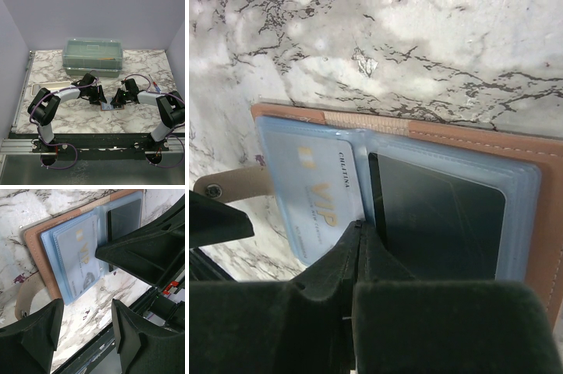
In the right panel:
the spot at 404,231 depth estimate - 4.8 in
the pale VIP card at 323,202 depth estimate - 6.0 in
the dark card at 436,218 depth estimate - 4.2 in
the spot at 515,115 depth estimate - 3.4 in
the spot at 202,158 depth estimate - 10.6 in
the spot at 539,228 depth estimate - 3.7 in
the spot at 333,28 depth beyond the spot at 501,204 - 1.1 in
